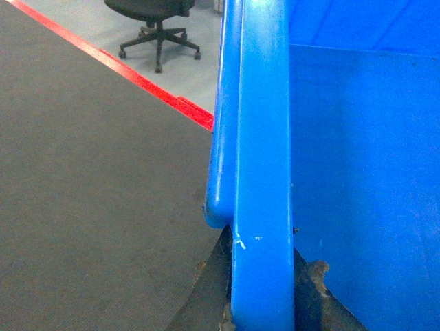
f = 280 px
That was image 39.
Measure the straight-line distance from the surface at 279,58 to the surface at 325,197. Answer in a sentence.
I'd say 17.9 centimetres.
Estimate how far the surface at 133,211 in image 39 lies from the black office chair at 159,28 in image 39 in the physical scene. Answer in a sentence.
I get 177.8 centimetres.
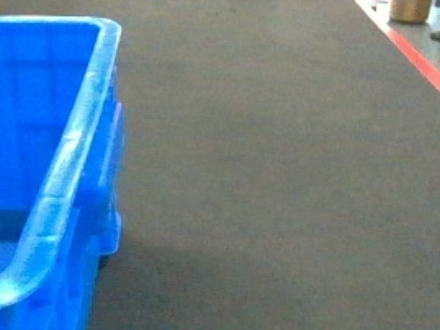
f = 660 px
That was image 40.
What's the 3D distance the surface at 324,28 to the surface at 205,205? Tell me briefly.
Straight line: 71.1 centimetres.
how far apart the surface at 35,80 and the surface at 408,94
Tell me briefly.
Just about 59.6 centimetres.
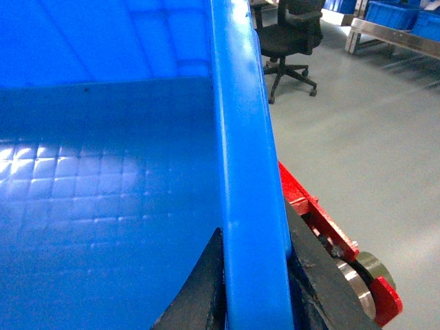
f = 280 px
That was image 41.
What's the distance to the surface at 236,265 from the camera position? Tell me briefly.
6.7 centimetres from the camera.
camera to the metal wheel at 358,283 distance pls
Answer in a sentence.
I'd estimate 32.3 centimetres.
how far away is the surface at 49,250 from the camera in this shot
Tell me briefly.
Around 22.5 centimetres.
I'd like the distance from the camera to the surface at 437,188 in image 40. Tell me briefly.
About 66.7 centimetres.
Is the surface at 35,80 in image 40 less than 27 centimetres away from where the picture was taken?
no
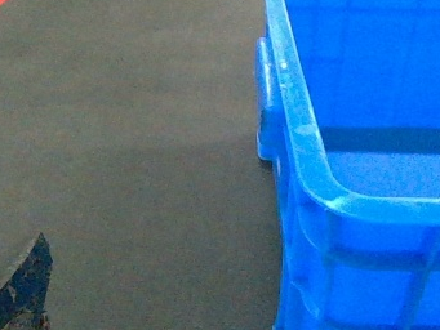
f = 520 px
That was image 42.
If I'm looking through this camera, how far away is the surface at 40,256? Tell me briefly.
Around 9.6 centimetres.
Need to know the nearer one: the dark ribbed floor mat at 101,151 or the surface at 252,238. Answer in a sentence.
The surface at 252,238 is closest.
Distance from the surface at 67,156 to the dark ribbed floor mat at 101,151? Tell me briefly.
Somewhere around 3.3 centimetres.
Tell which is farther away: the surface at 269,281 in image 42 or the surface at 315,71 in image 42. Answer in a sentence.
It would be the surface at 315,71 in image 42.
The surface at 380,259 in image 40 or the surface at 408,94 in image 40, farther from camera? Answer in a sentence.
The surface at 408,94 in image 40, it's more distant.
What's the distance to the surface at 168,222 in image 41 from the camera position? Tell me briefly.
About 22.8 centimetres from the camera.
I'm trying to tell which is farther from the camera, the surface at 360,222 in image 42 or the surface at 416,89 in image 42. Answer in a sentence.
That's the surface at 416,89 in image 42.
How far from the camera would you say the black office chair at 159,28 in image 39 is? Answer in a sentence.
It's 181.2 centimetres away.
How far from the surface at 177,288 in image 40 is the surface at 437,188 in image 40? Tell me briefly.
Around 31.6 centimetres.
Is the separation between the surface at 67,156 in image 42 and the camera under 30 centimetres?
no
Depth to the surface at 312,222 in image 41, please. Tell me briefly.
Approximately 39.0 centimetres.
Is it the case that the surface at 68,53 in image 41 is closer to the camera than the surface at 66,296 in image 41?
no
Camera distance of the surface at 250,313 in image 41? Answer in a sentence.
The camera is 6.2 centimetres from the surface at 250,313 in image 41.
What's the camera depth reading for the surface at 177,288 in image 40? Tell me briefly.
Close to 47.7 centimetres.
